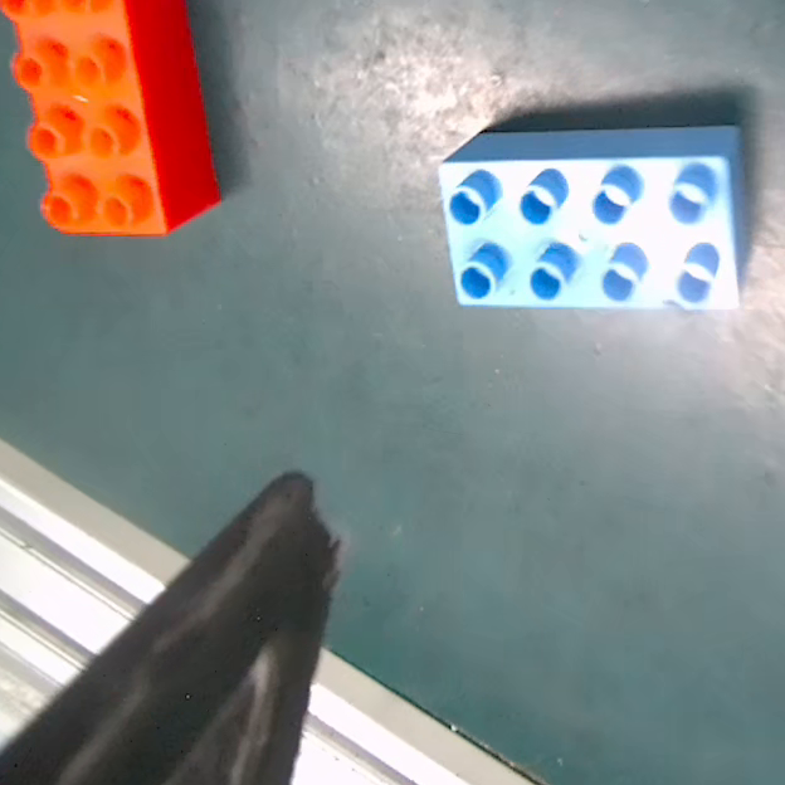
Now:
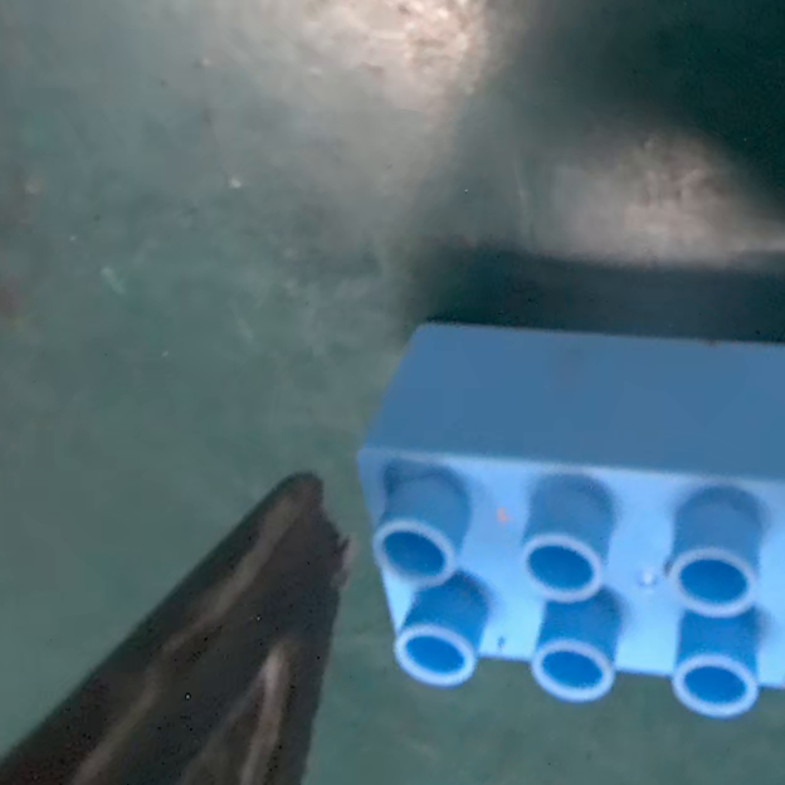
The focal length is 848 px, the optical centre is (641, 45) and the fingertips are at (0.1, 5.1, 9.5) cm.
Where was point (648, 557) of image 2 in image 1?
[582, 207]
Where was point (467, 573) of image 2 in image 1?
[491, 233]
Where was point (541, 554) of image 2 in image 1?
[526, 200]
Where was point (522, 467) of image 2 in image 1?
[523, 165]
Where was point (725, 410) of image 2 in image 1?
[623, 139]
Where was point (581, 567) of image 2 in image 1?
[546, 209]
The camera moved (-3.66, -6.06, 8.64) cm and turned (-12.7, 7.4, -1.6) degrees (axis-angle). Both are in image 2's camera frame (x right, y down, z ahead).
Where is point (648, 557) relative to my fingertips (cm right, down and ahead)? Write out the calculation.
Match in image 1: (582, 207)
Lens distortion: small
Corrected for the turn = (582, 207) rotated by (12.7, -7.4, 1.6) degrees = (470, 15)
Parallax in y = 15 - 557 = -542 px
Pixels from centre = 15 - 45 = -30 px
Depth = (focal length * move down - pixels from centre * move ahead) / parallax = (848 * (-6.06) - (-30) * 8.64) / (-542) = (-5138.88 - (-259.2)) / (-542) = -4879.68 / (-542) = 9.0 cm
Right of the camera ~ 0.1 cm
Down from the camera ~ 5.1 cm
Offset = (right, down, depth) - fingertips = (0.1, 5.1, 9.0) - (0.1, 5.1, 9.5) = (0.0, 0.0, -0.5) cm
Between the fingers? yes
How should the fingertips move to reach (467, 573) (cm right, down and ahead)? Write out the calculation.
Match in image 1: (491, 233)
Lens distortion: small
Corrected for the turn = (491, 233) rotated by (12.7, -7.4, 1.6) degrees = (377, 39)
Parallax in y = 39 - 573 = -534 px
Pixels from centre = 39 - 45 = -6 px
Depth = (focal length * move down - pixels from centre * move ahead) / parallax = (848 * (-6.06) - (-6) * 8.64) / (-534) = (-5138.88 - (-51.84)) / (-534) = -5087.04 / (-534) = 9.5 cm
Right of the camera ~ -2.0 cm
Down from the camera ~ 5.6 cm
Offset = (right, down, depth) - fingertips = (-2.0, 5.6, 9.5) - (0.1, 5.1, 9.5) = (-2.1, 0.5, 0.0) cm
Between the fingers? maybe
